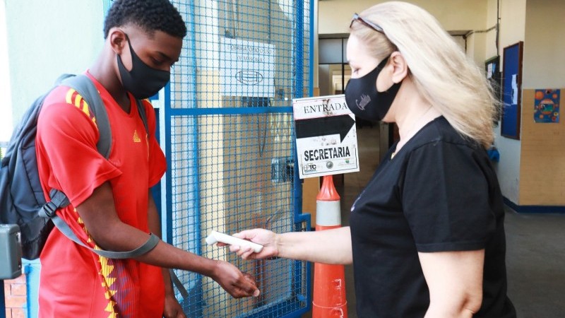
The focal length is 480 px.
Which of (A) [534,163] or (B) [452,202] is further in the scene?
(A) [534,163]

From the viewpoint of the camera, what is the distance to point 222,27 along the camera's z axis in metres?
2.66

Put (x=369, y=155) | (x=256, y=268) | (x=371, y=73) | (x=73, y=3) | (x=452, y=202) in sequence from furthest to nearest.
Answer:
(x=369, y=155), (x=256, y=268), (x=73, y=3), (x=371, y=73), (x=452, y=202)

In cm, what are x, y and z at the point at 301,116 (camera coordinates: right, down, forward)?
(12, -27, 302)

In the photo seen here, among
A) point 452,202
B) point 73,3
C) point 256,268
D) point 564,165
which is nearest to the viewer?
point 452,202

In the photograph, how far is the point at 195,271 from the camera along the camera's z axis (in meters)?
1.76

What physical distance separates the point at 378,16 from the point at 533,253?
16.9ft

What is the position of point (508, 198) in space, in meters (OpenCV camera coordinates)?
(3.71, 0.64, 7.82)

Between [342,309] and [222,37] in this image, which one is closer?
[222,37]

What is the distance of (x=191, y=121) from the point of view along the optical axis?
8.64 ft

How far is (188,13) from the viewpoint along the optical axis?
253cm

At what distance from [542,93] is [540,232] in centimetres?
212

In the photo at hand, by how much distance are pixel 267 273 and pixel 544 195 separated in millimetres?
5801

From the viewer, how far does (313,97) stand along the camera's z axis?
9.93ft

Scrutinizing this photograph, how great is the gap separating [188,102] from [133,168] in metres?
1.10

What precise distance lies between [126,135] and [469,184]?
107cm

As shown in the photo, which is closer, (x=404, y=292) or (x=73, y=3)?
(x=404, y=292)

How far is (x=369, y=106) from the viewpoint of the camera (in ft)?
4.91

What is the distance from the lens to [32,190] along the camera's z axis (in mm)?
1437

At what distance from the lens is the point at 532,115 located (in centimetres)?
714

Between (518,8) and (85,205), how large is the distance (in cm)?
748

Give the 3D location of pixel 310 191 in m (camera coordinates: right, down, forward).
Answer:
(0.35, 0.40, 6.00)

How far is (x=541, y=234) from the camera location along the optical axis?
6250 millimetres
